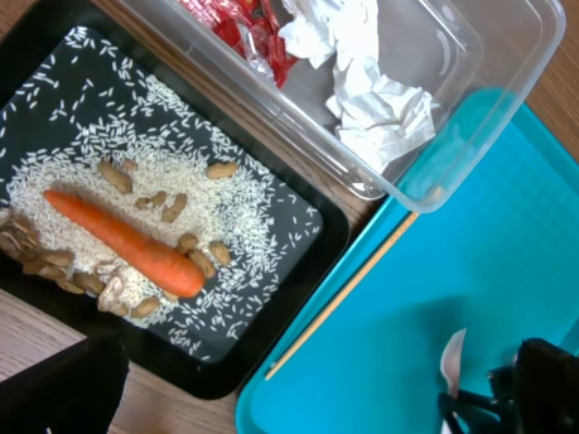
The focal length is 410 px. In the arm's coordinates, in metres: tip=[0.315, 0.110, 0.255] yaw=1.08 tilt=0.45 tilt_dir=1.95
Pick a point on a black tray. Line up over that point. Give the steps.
Black tray: pixel (61, 11)
Going straight down, the gripper lands at: (227, 212)
Gap right in the picture ≈ -0.112 m
Gap up in the picture ≈ 0.144 m
Picture right, in the arm's axes = (cos(yaw), sin(yaw)) = (cos(1.08), sin(1.08)) = (0.471, 0.882)
Picture up, in the arm's axes = (-sin(yaw), cos(yaw)) = (-0.882, 0.471)
Move = gap right · picture right + gap up · picture up = -0.112 · (0.471, 0.882) + 0.144 · (-0.882, 0.471) = (-0.180, -0.031) m
Target = tip + move = (0.315, 0.110) + (-0.180, -0.031) = (0.135, 0.079) m
Length of the move = √((-0.180)² + (-0.031)²) = 0.183 m
Lined up to begin with (within 0.02 m)? 0.183 ≥ 0.02, so no
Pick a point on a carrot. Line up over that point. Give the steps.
Carrot: pixel (164, 265)
Going straight down, the gripper lands at: (227, 212)
Gap right in the picture ≈ -0.049 m
Gap up in the picture ≈ -0.036 m
Picture right, in the arm's axes = (cos(yaw), sin(yaw)) = (cos(1.08), sin(1.08)) = (0.471, 0.882)
Picture up, in the arm's axes = (-sin(yaw), cos(yaw)) = (-0.882, 0.471)
Move = gap right · picture right + gap up · picture up = -0.049 · (0.471, 0.882) + (-0.036) · (-0.882, 0.471) = (0.009, -0.060) m
Target = tip + move = (0.315, 0.110) + (0.009, -0.060) = (0.324, 0.050) m
Length of the move = √(0.009² + (-0.060)²) = 0.061 m
Lined up to begin with (within 0.02 m)? 0.061 ≥ 0.02, so no
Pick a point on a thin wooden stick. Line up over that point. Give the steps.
Thin wooden stick: pixel (355, 280)
Going straight down, the gripper lands at: (227, 212)
Gap right in the picture ≈ 0.115 m
Gap up in the picture ≈ -0.067 m
Picture right, in the arm's axes = (cos(yaw), sin(yaw)) = (cos(1.08), sin(1.08)) = (0.471, 0.882)
Picture up, in the arm's axes = (-sin(yaw), cos(yaw)) = (-0.882, 0.471)
Move = gap right · picture right + gap up · picture up = 0.115 · (0.471, 0.882) + (-0.067) · (-0.882, 0.471) = (0.113, 0.070) m
Target = tip + move = (0.315, 0.110) + (0.113, 0.070) = (0.428, 0.180) m
Length of the move = √(0.113² + 0.070²) = 0.133 m
Lined up to begin with (within 0.02 m)? 0.133 ≥ 0.02, so no
